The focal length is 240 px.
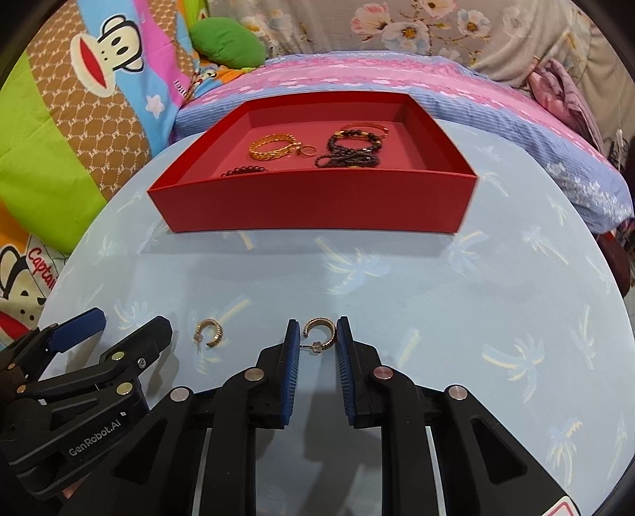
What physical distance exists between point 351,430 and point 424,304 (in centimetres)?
8.0

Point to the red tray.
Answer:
(318,206)

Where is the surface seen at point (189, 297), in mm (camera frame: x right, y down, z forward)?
(-88, 21, 150)

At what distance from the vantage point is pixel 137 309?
0.148 metres

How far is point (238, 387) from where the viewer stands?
6.9 cm

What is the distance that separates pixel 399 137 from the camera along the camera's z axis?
10.48 inches

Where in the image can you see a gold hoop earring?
(324, 332)

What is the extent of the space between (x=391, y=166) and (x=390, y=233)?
3.78 inches

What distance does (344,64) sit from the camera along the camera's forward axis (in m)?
0.591

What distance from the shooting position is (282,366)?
0.275 feet

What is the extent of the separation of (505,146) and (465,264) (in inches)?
11.23

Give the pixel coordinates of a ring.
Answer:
(306, 151)

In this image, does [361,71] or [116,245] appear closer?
[116,245]

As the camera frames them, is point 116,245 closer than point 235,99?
Yes

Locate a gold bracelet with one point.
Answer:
(274, 148)

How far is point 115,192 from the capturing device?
11.52 inches

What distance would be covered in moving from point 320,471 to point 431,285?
0.120 m

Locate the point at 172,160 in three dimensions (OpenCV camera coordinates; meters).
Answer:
(-0.230, -0.168, 0.312)

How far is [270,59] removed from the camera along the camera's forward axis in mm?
791

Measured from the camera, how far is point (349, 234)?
0.169 metres

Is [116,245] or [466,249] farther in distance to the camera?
[116,245]
